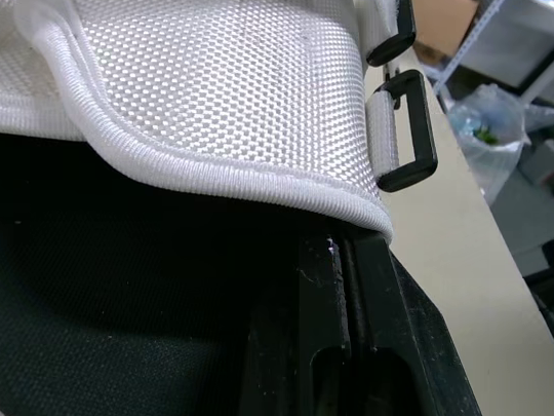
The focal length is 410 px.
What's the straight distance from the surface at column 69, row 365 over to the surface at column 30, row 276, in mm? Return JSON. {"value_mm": 22}
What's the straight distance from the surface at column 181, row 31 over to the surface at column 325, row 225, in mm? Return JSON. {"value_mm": 47}
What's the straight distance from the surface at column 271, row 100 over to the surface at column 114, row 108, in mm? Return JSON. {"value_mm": 27}
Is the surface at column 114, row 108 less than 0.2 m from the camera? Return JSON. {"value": true}
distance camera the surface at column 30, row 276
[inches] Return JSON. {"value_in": 3.4}
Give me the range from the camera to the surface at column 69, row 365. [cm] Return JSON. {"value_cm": 7.7}
